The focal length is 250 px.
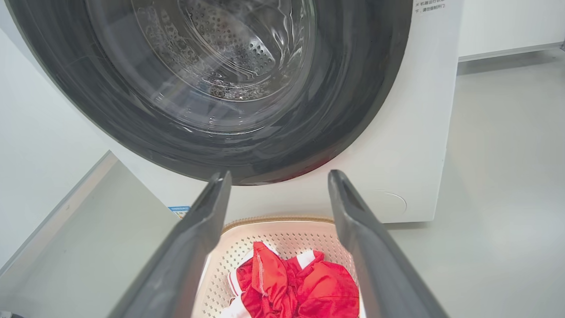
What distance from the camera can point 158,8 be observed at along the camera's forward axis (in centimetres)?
35.3

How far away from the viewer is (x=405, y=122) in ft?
1.171

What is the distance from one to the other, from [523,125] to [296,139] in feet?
2.292

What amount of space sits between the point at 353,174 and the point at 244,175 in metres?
0.195

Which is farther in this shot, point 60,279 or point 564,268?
point 60,279

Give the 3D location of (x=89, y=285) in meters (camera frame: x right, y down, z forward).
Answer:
(-0.593, 0.388, 0.735)

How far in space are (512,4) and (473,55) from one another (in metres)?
0.161

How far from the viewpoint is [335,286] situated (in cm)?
39.4

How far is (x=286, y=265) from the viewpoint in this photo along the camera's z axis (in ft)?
1.536

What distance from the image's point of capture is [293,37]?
33.9cm

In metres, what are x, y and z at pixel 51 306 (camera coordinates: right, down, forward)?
(-0.701, 0.448, 0.709)

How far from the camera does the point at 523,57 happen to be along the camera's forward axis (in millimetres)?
874

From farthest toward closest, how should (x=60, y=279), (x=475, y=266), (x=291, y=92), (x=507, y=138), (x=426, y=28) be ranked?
(x=60, y=279) → (x=507, y=138) → (x=475, y=266) → (x=291, y=92) → (x=426, y=28)

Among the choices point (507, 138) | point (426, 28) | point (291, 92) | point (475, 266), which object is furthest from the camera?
point (507, 138)

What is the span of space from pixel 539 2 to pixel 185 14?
0.981 metres

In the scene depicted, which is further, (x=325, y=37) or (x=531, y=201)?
(x=531, y=201)

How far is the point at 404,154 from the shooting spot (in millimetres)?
396

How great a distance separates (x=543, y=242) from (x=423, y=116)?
371mm

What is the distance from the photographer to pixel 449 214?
530mm

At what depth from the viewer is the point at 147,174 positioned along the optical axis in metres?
0.530

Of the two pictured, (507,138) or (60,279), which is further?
(60,279)

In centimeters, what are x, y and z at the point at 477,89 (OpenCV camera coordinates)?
(66.9, -23.8, 82.4)

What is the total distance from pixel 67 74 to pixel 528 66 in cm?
129.5
